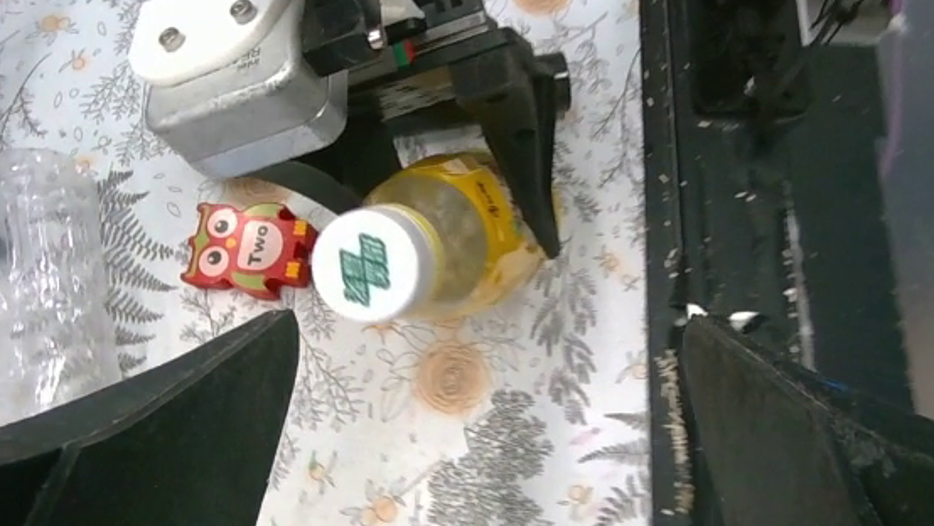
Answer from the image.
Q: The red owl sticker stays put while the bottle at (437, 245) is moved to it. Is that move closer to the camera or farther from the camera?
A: farther
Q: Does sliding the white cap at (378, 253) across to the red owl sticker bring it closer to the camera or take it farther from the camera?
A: farther
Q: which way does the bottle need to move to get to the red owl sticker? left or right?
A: left
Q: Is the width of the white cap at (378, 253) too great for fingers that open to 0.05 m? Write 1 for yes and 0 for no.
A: 0
